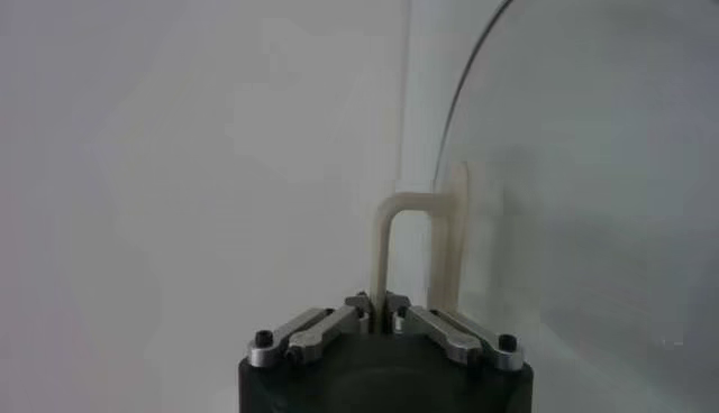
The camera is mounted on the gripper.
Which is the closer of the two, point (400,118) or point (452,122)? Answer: Pretty sure it's point (452,122).
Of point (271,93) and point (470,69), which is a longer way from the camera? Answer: Point (271,93), by depth.
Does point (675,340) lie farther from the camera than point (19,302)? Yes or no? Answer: no
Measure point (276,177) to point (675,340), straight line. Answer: It's about 0.398 m.
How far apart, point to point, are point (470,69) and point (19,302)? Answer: They're about 0.573 m apart.
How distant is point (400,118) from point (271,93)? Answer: Best guess: 0.156 m.
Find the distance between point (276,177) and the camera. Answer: Roughly 0.452 m from the viewpoint.
